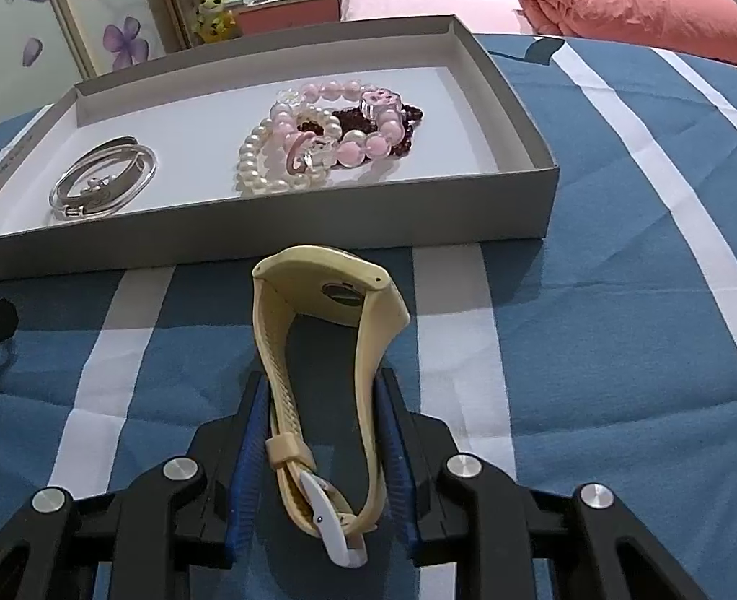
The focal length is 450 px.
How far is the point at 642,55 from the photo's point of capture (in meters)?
0.307

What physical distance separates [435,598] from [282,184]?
7.08 inches

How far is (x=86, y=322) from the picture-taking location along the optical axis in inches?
6.70

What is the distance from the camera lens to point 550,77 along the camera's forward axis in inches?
10.75

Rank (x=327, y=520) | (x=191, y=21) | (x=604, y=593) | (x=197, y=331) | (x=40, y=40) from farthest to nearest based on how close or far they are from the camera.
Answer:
(x=191, y=21)
(x=40, y=40)
(x=197, y=331)
(x=327, y=520)
(x=604, y=593)

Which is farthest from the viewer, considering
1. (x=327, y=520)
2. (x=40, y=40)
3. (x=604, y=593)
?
(x=40, y=40)

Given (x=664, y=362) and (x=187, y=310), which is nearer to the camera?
(x=664, y=362)

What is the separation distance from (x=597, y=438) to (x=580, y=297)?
5.6 cm

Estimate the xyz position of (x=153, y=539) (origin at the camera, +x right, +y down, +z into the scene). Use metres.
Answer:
(-0.032, 0.038, 0.057)

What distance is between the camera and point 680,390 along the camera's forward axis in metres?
0.127

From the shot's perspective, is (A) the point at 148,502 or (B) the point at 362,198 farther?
(B) the point at 362,198

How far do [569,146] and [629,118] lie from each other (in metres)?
0.069

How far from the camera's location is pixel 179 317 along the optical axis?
0.168 m

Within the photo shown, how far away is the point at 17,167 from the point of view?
0.240 meters

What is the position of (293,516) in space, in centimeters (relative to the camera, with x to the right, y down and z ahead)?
(-1.8, 5.5, 10.2)

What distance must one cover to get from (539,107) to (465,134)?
2.54 inches

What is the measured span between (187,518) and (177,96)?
331 mm

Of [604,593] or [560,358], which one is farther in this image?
[560,358]

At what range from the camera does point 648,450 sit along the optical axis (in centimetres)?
11.7

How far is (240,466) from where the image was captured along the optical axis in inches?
3.15

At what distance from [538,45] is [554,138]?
0.161 m

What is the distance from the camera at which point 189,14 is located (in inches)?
67.23

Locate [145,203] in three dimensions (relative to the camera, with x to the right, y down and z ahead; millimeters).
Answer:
(-122, -52, 219)
